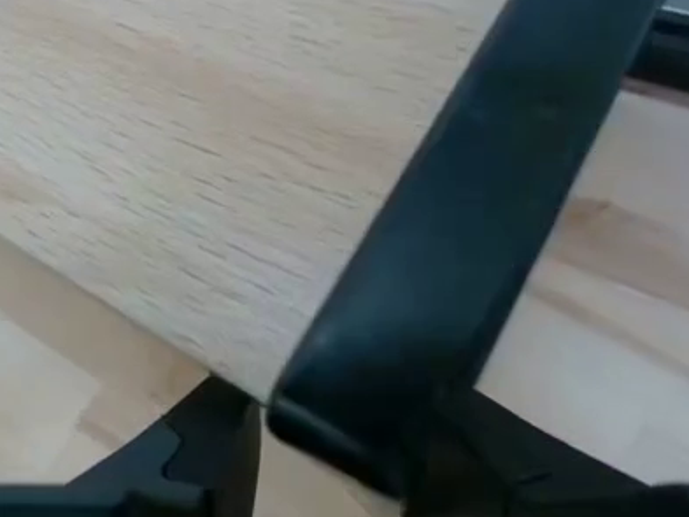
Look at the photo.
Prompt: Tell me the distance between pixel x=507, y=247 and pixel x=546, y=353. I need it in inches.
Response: 6.2 in

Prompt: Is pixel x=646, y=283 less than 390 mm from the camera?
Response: Yes

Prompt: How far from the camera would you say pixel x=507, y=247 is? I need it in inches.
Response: 3.0 in

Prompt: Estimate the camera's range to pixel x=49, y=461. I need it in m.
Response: 0.217 m

